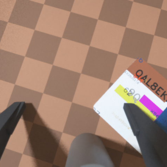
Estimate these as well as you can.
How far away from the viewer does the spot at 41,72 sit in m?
About 0.111 m.
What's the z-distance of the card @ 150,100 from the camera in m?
About 0.109 m.
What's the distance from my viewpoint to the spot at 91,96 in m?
About 0.109 m.
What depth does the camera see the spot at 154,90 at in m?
About 0.110 m.
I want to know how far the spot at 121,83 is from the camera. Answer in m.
About 0.110 m.
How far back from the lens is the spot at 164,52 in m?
About 0.114 m.
